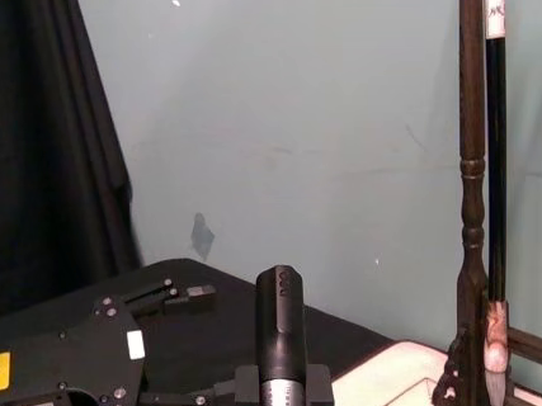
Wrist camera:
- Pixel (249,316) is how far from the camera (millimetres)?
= 550
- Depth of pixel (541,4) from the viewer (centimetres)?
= 31.9
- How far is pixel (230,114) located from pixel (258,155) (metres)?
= 0.064
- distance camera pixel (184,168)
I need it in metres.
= 0.701
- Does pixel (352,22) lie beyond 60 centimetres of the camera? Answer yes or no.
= no
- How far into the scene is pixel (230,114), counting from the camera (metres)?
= 0.592
